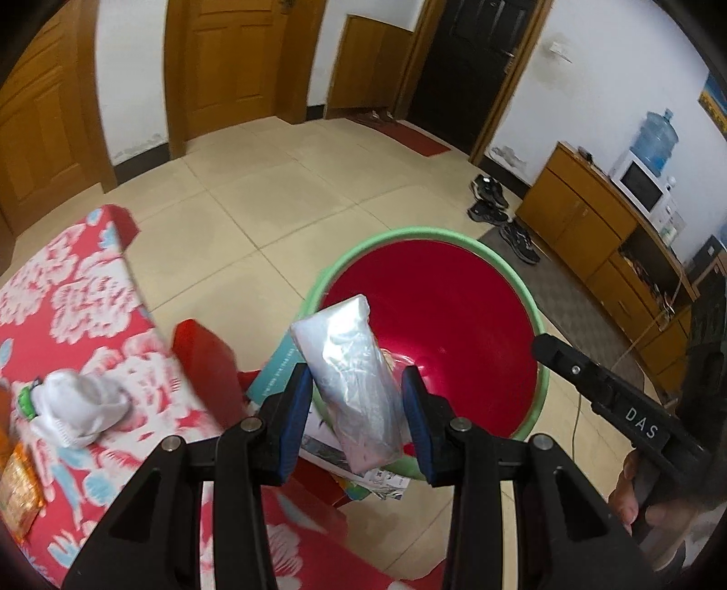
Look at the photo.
The camera sees the spot at pixel [317, 61] at a depth of one hundred thirty-four centimetres.
The z-distance from the camera to the spot at pixel [459, 321] is thirty-seven centimetres.
Between the spot at pixel [454, 258] and the spot at pixel [474, 89], the one more in the foreground is the spot at pixel [454, 258].
Comparing how far the spot at pixel [337, 468] and the spot at pixel [395, 106] are from the camera, the nearer is the spot at pixel [337, 468].
In this image, the depth of the spot at pixel [273, 97] is roughly one hundred fifty-seven centimetres.
The distance separating the spot at pixel [474, 89] and the spot at pixel [317, 61] is roughly one hundred twenty-one centimetres.
Going straight from the spot at pixel [454, 258] to the spot at pixel [337, 468] covers thirty-four centimetres.
